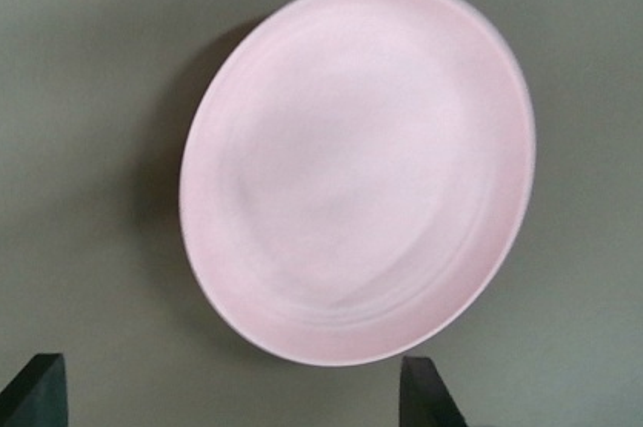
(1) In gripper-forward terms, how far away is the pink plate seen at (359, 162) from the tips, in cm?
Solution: 15.7 centimetres in the pointing direction.
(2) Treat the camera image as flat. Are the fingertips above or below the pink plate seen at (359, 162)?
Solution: The fingertips appear below the pink plate seen at (359, 162) in the camera image.
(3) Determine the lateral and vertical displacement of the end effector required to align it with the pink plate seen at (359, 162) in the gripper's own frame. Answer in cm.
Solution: Move 5.7 centimetres right and 5.3 centimetres up.
